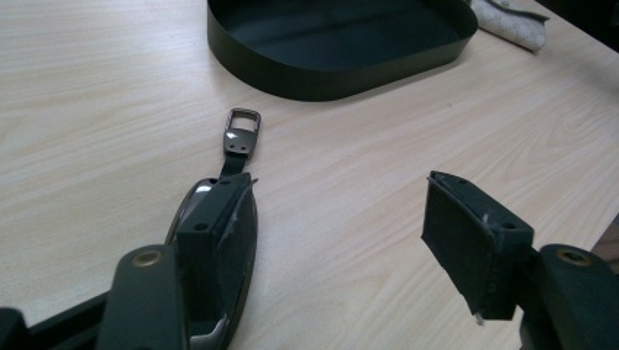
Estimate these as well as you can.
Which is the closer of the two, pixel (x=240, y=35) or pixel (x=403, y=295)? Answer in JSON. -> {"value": "pixel (x=403, y=295)"}
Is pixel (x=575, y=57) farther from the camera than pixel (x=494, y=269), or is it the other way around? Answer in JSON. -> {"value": "pixel (x=575, y=57)"}
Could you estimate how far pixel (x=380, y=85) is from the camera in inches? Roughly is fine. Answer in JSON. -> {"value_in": 11}
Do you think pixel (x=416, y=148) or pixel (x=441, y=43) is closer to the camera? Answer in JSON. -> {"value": "pixel (x=416, y=148)"}
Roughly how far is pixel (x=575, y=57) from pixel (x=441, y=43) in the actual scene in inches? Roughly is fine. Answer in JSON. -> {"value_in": 9}
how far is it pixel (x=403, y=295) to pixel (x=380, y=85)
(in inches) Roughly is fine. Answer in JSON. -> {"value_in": 7}
